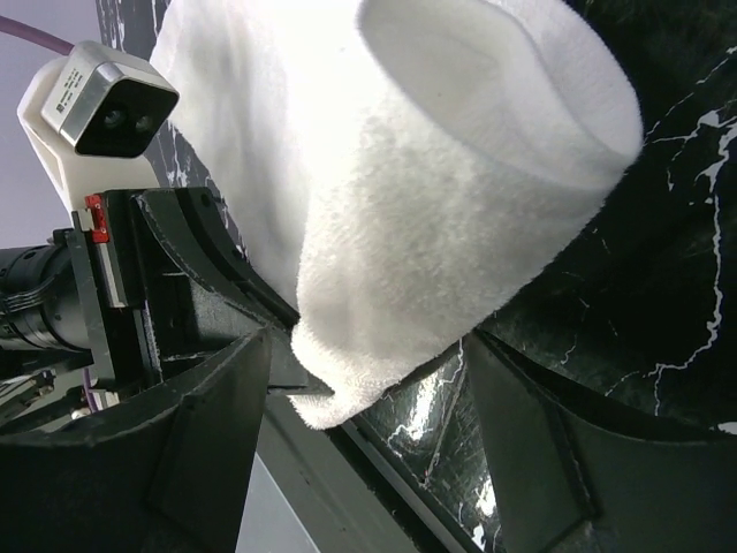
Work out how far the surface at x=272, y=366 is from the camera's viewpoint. Roughly 21.1 centimeters.
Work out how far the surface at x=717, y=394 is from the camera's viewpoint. 11.1 centimeters or so.
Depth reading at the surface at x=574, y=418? Approximately 7.7 centimeters.
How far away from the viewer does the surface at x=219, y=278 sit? It's about 21.0 centimeters away.
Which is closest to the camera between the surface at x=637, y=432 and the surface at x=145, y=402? The nearer one is the surface at x=637, y=432.
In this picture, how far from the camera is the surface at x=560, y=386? Its depth is about 9.5 centimeters.
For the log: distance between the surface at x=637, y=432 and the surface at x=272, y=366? That's roughly 16.9 centimeters.
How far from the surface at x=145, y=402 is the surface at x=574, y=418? Best guess: 7.9 centimeters.
